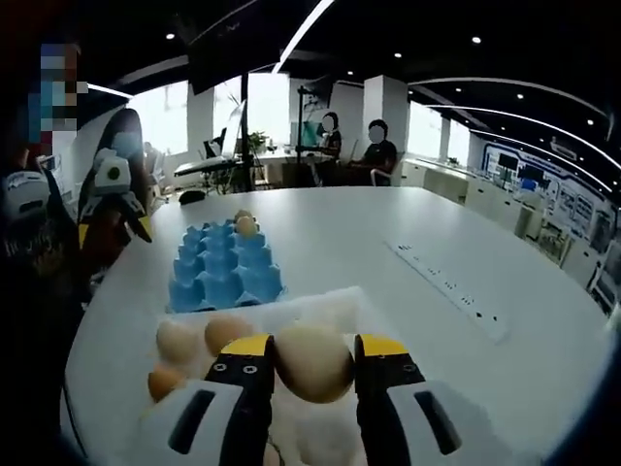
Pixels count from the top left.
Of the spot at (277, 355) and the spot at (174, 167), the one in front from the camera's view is the spot at (277, 355).
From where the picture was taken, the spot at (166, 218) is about 48.8 centimetres away.
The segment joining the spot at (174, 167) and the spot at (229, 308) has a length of 498.8 centimetres.
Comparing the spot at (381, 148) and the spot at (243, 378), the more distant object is the spot at (381, 148).
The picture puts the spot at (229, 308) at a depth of 19.7 centimetres.
